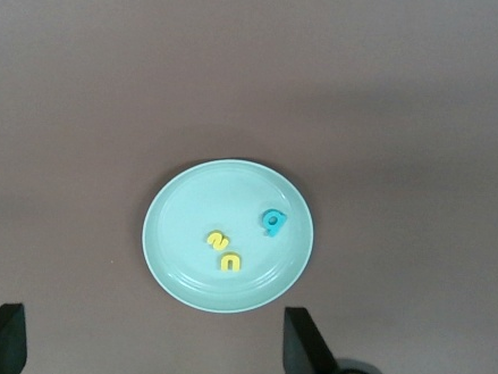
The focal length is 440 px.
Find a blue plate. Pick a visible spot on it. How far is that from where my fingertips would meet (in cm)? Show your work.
Where the fingertips would meet: pixel (158, 316), depth ≈ 16.4 cm
Blue plate: pixel (224, 197), depth ≈ 51.7 cm
Forward = object depth - fingertip depth = 51.7 - 16.4 = 35.3 cm
Right of the fingertips ≈ 5.3 cm
Down from the fingertips ≈ -1.2 cm
Straight-line distance = sqrt(forward^2 + right^2 + down^2) = sqrt(35.3^2 + 5.3^2 + (-1.2)^2) = 35.7 cm
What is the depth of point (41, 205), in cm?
52.5
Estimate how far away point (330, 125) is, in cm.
49.3
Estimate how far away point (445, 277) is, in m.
0.552
